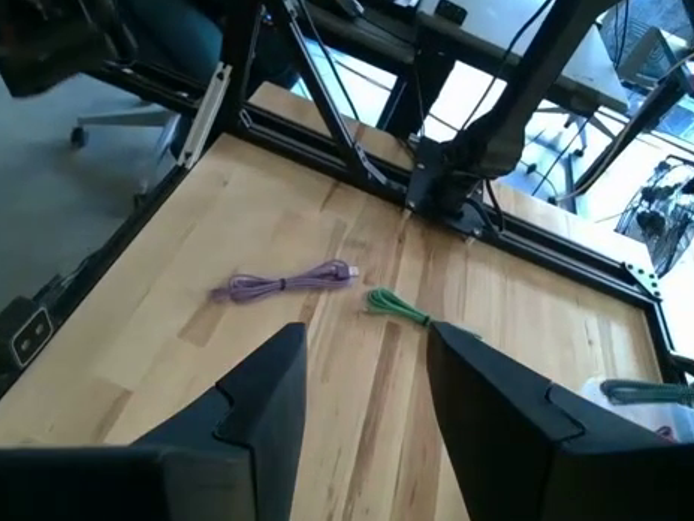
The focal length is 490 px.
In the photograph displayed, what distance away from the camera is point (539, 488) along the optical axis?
6.3 cm

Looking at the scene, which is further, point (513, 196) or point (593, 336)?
point (513, 196)

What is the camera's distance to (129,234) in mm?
556

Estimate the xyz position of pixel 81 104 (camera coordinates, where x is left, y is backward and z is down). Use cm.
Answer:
(107.8, -190.4, -63.5)

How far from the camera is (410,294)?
25.34 inches

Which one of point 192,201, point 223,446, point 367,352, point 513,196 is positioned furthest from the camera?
point 513,196

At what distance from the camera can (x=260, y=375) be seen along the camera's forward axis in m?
0.077

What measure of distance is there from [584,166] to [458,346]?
123.38 inches

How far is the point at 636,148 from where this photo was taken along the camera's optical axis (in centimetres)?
322.2

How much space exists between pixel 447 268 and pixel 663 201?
74.58 inches

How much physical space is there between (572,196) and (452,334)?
280.2cm

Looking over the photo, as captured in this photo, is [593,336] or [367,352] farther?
[593,336]

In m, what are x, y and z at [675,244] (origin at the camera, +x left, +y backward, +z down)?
(-1.458, -2.194, -0.070)

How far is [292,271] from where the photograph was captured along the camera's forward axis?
0.601m

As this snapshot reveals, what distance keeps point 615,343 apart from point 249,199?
1.849ft

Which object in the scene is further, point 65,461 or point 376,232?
point 376,232

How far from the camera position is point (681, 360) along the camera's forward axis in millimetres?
694

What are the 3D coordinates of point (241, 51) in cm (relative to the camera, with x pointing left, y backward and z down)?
(14.2, -64.1, -28.1)

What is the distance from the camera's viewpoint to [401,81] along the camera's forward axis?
1.066 m

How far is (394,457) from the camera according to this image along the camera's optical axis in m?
0.489

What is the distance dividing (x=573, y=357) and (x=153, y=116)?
1741mm

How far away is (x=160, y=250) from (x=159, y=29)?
1.028 metres

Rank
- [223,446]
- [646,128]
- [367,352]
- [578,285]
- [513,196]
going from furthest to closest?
[646,128], [513,196], [578,285], [367,352], [223,446]
